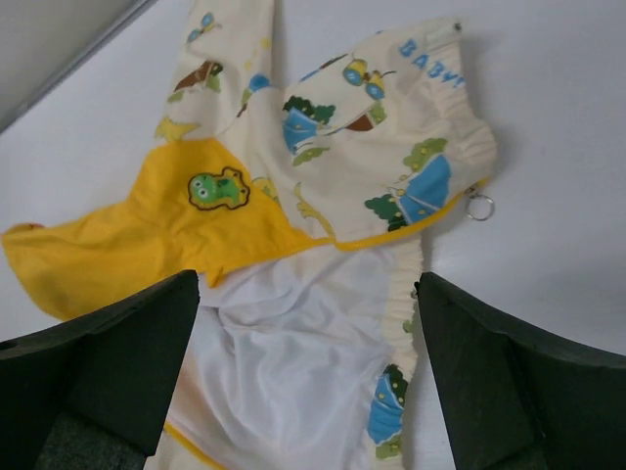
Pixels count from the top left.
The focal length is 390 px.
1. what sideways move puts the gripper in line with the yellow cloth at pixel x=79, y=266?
Left 10.7 inches
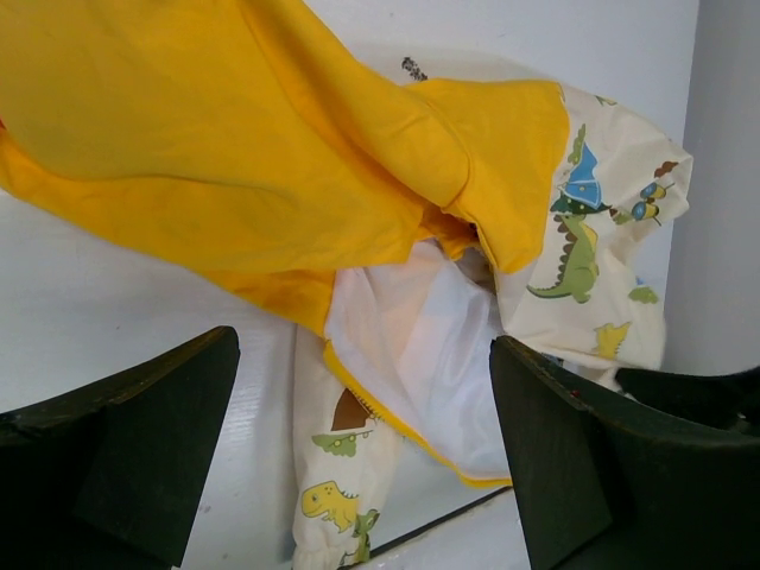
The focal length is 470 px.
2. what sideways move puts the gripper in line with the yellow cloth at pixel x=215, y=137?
Left 2.9 inches
